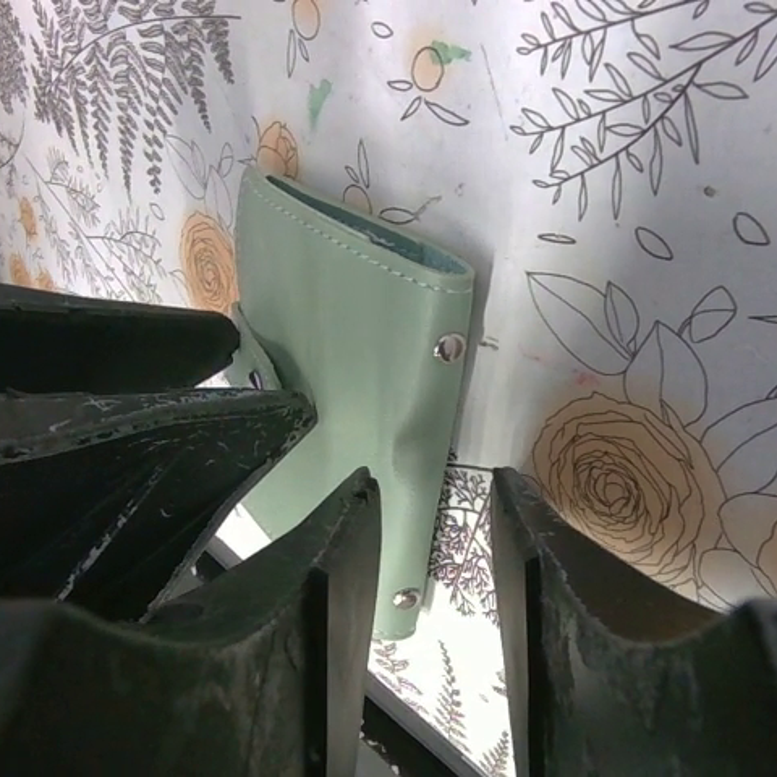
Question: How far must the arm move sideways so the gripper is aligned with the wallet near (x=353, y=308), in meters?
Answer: Something like 0.017m to the left.

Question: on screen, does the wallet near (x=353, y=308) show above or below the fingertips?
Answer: The wallet near (x=353, y=308) appears above the fingertips in the frame.

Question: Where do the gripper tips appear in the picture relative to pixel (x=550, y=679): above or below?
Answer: In the picture, the gripper tips are above pixel (x=550, y=679).

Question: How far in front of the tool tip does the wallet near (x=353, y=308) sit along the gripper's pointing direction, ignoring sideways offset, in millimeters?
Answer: About 28mm, forward only.

